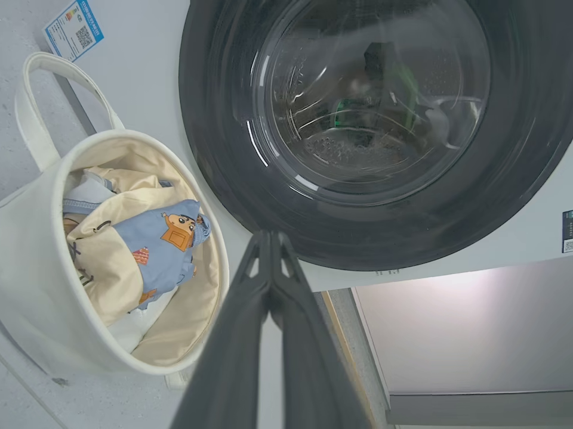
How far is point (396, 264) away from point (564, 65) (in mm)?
300

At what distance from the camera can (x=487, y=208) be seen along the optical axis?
1.226ft

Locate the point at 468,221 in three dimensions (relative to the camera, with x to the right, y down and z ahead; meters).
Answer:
(0.238, 0.009, 0.389)

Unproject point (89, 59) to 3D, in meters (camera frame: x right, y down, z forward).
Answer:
(-0.314, -0.247, 0.446)

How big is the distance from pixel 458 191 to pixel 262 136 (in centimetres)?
27.8

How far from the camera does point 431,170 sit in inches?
15.84

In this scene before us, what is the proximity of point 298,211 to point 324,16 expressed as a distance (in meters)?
0.27

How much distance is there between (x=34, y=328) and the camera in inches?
11.28

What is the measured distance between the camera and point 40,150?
27.4 centimetres

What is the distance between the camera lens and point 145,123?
0.47 meters

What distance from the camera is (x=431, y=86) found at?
1.222 feet

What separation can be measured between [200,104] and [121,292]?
0.834 ft

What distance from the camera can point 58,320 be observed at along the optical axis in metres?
0.27

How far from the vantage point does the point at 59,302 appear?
0.26 metres

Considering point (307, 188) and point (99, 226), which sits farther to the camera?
point (307, 188)

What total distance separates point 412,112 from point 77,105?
0.54 meters

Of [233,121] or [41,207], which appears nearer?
[41,207]

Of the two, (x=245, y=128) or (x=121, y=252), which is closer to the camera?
(x=121, y=252)

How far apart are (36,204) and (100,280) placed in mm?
98

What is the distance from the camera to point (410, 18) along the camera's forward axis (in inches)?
13.70

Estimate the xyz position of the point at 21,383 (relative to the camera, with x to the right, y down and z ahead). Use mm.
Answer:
(-357, 229, 375)
